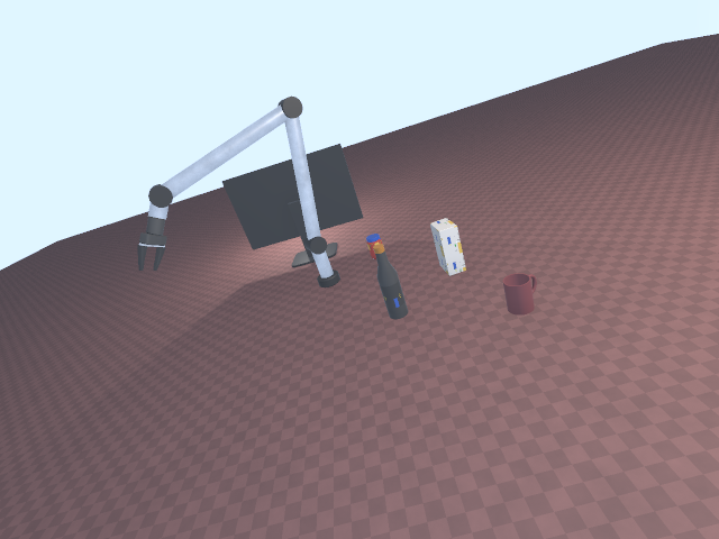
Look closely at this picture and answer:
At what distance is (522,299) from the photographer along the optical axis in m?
0.971

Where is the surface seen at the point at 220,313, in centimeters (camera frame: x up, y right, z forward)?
(-18.2, -56.8, 157.0)

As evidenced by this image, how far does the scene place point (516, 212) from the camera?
158.7 cm

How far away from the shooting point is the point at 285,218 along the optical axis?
176.8cm

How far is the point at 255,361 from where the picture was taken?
1.176 meters

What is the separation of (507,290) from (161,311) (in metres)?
1.548

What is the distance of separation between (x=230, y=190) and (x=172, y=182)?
0.526 meters

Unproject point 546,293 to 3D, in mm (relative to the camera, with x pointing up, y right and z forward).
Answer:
(-66, 508, 1041)

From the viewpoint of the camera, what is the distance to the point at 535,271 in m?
1.156

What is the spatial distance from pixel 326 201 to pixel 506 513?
138.5 cm

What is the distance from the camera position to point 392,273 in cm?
109.4

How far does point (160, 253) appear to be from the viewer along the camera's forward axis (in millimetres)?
1248

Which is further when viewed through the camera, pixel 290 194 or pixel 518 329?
pixel 290 194

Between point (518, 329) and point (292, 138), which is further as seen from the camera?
point (292, 138)

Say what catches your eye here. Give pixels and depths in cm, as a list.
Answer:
- box (448,246): 124.2 cm
- bottle (390,285): 109.9 cm
- mug (520,293): 96.4 cm
- monitor (280,204): 174.1 cm

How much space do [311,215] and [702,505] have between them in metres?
1.200

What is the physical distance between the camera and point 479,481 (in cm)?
64.2
